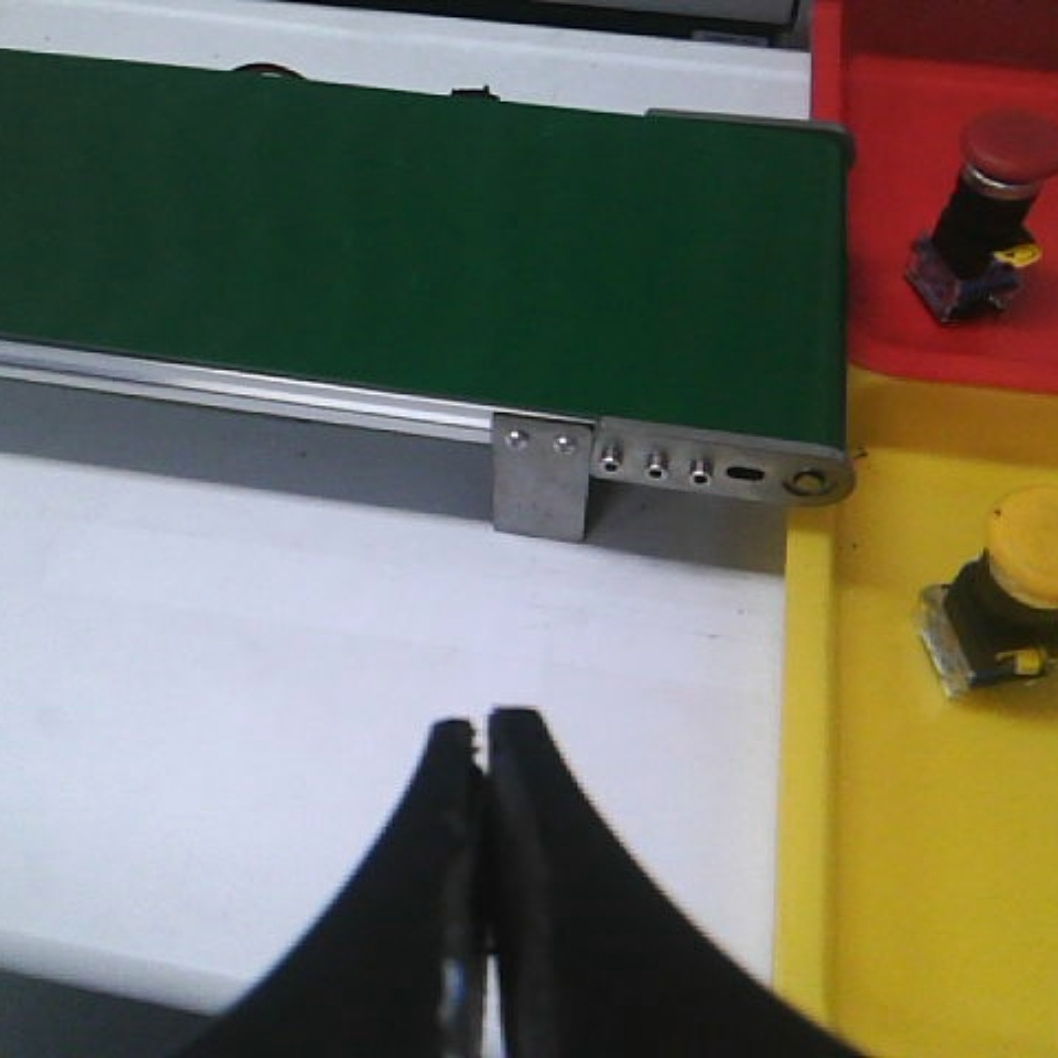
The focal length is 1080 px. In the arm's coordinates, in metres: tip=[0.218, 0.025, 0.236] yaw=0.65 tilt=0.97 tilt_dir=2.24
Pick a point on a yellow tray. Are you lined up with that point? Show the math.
Yellow tray: at (984, 893)
Spot straight below the gripper: below the image
Offset right in the image ≈ 0.136 m
Offset up in the image ≈ 0.050 m
Image right, in the arm's axes = (cos(yaw), sin(yaw)) = (cos(0.65), sin(0.65)) = (0.796, 0.605)
Image up, in the arm's axes = (-sin(yaw), cos(yaw)) = (-0.605, 0.796)
Move = offset right · image right + offset up · image up = 0.136 · (0.796, 0.605) + 0.050 · (-0.605, 0.796) = (0.078, 0.122) m
Target = tip + move = (0.218, 0.025) + (0.078, 0.122) = (0.296, 0.147) m
Length of the move = √(0.078² + 0.122²) = 0.145 m
Lined up (within 0.02 m)? 0.145 ≥ 0.02, so no
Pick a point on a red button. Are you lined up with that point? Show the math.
Red button: at (1008, 144)
Spot straight below the gripper: below the image
Offset right in the image ≈ 0.184 m
Offset up in the image ≈ 0.291 m
Image right, in the arm's axes = (cos(yaw), sin(yaw)) = (cos(0.65), sin(0.65)) = (0.796, 0.605)
Image up, in the arm's axes = (-sin(yaw), cos(yaw)) = (-0.605, 0.796)
Move = offset right · image right + offset up · image up = 0.184 · (0.796, 0.605) + 0.291 · (-0.605, 0.796) = (-0.030, 0.343) m
Target = tip + move = (0.218, 0.025) + (-0.030, 0.343) = (0.188, 0.368) m
Length of the move = √((-0.030)² + 0.343²) = 0.344 m
Lined up (within 0.02 m)? 0.344 ≥ 0.02, so no
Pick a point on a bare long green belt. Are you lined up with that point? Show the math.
Bare long green belt: at (602, 296)
Spot straight below the gripper: below the image
Offset right in the image ≈ 0.034 m
Offset up in the image ≈ 0.230 m
Image right, in the arm's axes = (cos(yaw), sin(yaw)) = (cos(0.65), sin(0.65)) = (0.796, 0.605)
Image up, in the arm's axes = (-sin(yaw), cos(yaw)) = (-0.605, 0.796)
Move = offset right · image right + offset up · image up = 0.034 · (0.796, 0.605) + 0.230 · (-0.605, 0.796) = (-0.112, 0.204) m
Target = tip + move = (0.218, 0.025) + (-0.112, 0.204) = (0.106, 0.229) m
Length of the move = √((-0.112)² + 0.204²) = 0.233 m
Lined up (within 0.02 m)? 0.233 ≥ 0.02, so no
